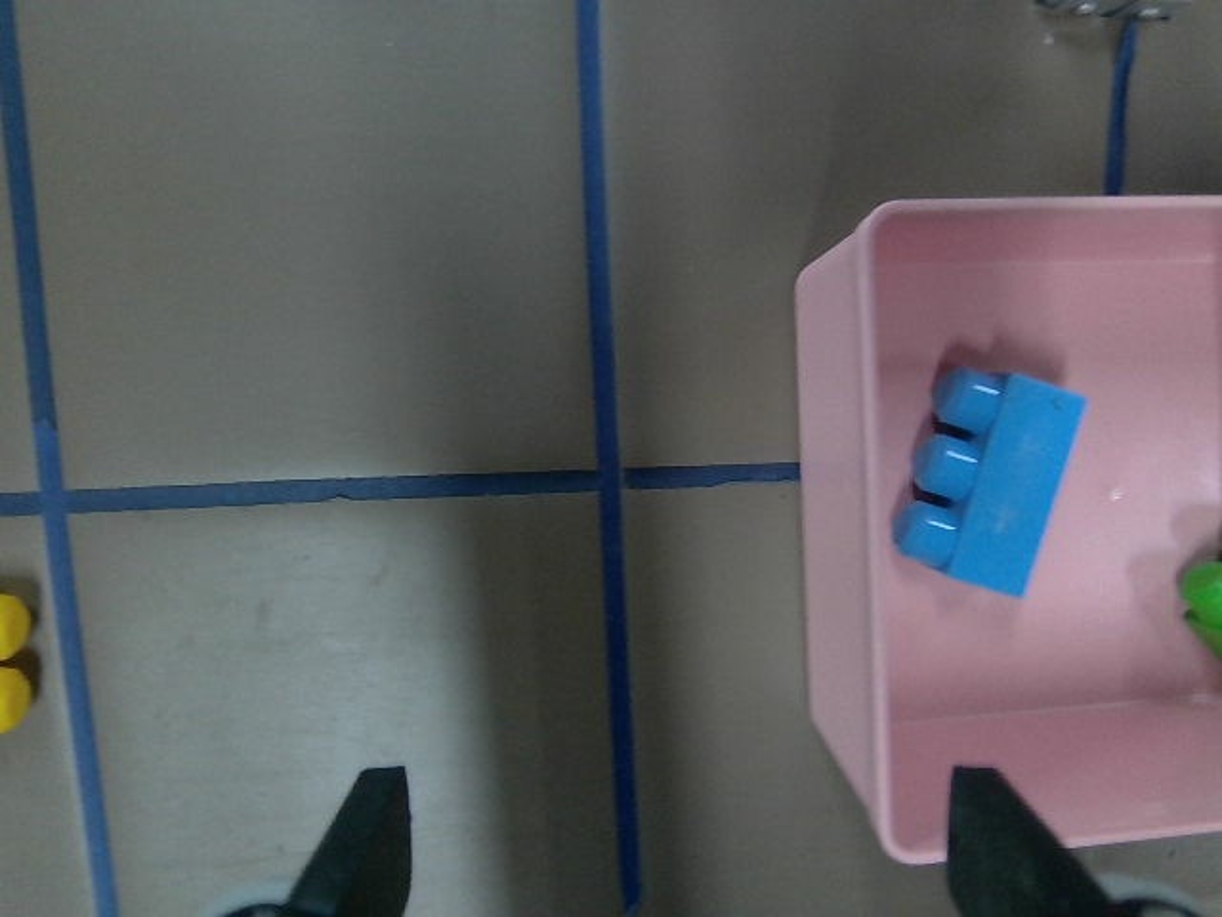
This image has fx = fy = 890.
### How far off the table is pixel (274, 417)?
approximately 0.0 centimetres

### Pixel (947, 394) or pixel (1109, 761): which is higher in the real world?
pixel (1109, 761)

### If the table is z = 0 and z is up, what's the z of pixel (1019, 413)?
approximately 3.1 centimetres

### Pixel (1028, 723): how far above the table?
approximately 1.8 centimetres

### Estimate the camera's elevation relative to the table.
approximately 40.8 centimetres

